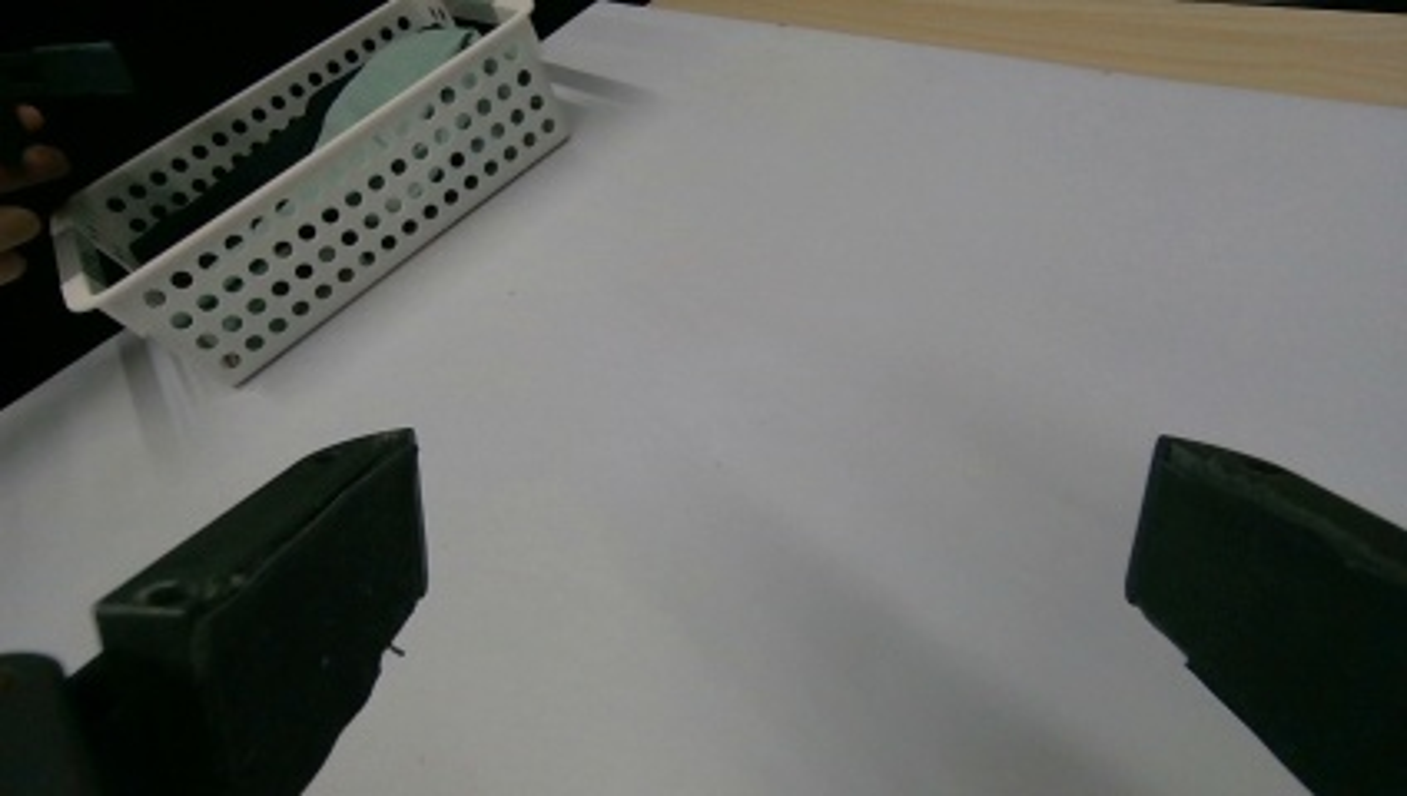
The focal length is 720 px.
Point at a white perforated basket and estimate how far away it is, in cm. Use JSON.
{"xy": [350, 180], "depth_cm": 36.1}
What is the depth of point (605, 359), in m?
0.298
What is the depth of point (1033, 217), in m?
0.267
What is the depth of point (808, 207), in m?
0.318
